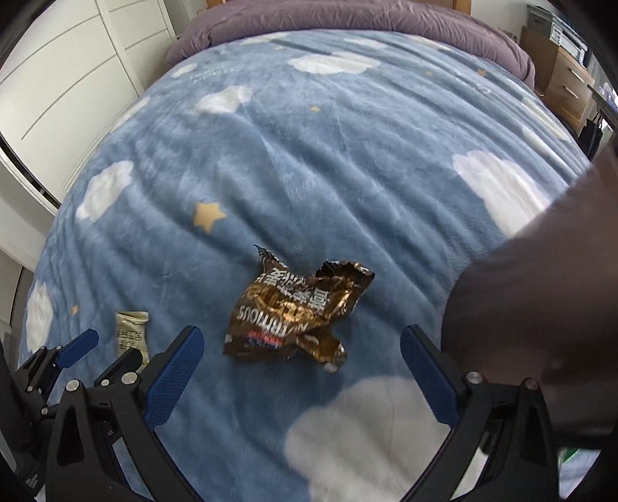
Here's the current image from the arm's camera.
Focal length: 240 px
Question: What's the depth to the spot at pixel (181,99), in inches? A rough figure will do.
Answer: Roughly 14 in from the viewpoint.

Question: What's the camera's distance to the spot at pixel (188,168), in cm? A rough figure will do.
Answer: Somewhere near 24 cm.

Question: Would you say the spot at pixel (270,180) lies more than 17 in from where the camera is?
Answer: no

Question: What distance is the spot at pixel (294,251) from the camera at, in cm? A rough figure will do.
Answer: 18 cm.

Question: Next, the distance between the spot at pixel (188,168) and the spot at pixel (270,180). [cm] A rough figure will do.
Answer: I get 11 cm.

